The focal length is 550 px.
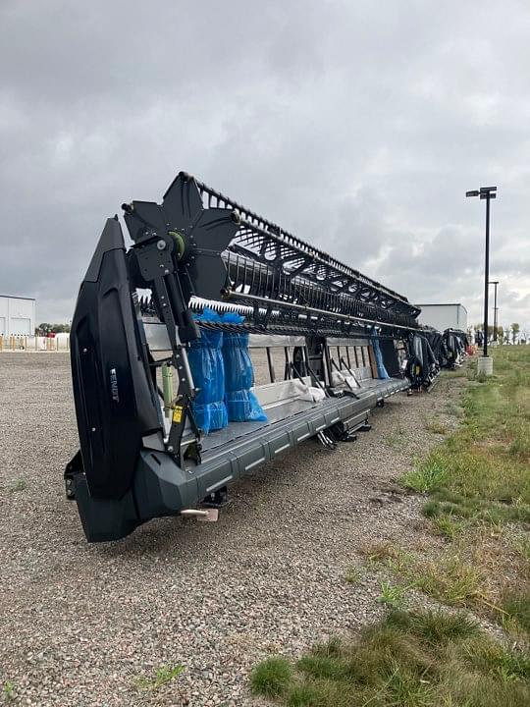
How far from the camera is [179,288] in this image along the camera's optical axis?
4082 millimetres

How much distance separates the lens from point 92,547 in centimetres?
418

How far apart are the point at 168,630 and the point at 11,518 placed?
256 cm

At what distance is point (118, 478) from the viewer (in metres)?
3.74

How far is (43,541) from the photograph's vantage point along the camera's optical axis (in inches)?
172

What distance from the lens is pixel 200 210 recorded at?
418 cm

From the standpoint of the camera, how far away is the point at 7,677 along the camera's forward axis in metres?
2.62

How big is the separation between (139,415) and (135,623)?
1.26 m

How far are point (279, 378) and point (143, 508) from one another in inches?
172

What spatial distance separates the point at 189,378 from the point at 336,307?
545 centimetres

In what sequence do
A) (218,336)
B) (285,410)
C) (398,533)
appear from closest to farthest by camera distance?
(398,533) → (218,336) → (285,410)

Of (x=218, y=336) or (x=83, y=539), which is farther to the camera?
(x=218, y=336)

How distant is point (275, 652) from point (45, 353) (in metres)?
46.5

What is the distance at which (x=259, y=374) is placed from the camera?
7285 millimetres

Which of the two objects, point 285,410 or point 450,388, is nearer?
point 285,410

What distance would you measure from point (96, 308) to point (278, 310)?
3.52m

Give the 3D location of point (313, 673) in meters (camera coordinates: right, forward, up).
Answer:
(0.24, 2.67, -1.55)

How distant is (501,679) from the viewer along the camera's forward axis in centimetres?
264

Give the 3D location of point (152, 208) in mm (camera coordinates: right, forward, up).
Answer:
(-875, 4281, 1128)

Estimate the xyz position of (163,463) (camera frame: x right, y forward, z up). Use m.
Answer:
(-0.68, 3.70, -0.74)

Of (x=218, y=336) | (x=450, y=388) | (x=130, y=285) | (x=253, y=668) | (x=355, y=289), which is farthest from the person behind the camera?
(x=450, y=388)

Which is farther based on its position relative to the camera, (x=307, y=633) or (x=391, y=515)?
(x=391, y=515)

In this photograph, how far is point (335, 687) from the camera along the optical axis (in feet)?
8.30
